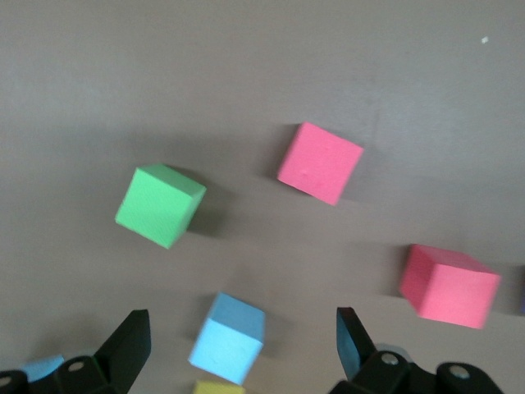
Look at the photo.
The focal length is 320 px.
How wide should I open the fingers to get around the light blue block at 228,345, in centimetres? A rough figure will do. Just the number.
7

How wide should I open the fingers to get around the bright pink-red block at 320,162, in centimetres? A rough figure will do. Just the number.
6

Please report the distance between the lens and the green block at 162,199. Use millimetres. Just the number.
307

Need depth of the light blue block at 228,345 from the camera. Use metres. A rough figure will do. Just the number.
0.34

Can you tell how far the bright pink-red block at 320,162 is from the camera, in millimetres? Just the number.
295

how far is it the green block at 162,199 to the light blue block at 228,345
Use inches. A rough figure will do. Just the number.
7

